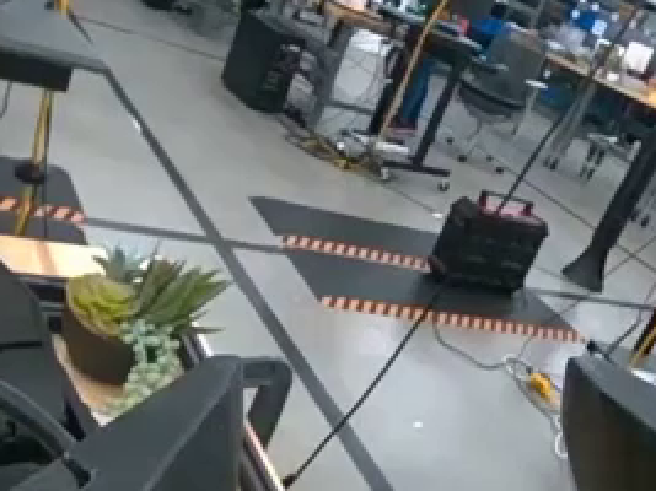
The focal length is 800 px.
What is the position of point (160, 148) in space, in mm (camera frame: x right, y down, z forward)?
(-827, -481, 3993)

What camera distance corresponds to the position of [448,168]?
552.6 cm

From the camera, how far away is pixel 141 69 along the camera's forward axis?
16.936ft

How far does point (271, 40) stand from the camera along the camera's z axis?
198.80 inches

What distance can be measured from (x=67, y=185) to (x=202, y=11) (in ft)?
10.351

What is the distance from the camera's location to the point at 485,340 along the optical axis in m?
3.358

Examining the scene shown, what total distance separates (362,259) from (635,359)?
1236mm

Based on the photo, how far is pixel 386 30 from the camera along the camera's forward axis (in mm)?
4749

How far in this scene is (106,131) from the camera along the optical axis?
12.896 ft

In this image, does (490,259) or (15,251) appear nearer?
(15,251)

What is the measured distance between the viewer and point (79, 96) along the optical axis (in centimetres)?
424.3

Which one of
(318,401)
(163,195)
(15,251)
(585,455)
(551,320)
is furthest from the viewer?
(551,320)

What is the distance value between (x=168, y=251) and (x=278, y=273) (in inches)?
17.52

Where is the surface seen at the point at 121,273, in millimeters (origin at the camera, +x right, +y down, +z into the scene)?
(-184, 25, 721)

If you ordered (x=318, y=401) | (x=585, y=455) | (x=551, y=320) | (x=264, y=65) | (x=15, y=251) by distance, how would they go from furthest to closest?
(x=264, y=65), (x=551, y=320), (x=318, y=401), (x=15, y=251), (x=585, y=455)

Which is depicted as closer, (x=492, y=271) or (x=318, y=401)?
(x=318, y=401)

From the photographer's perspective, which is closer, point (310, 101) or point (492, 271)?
point (492, 271)

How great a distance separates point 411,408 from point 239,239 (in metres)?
1.111

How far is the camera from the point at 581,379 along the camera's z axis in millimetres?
101

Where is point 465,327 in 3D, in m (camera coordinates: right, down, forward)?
(0.583, 0.349, 3.389)

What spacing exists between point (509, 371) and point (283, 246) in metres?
1.079

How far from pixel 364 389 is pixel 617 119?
11.125 ft

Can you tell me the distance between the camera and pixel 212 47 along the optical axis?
613.4cm
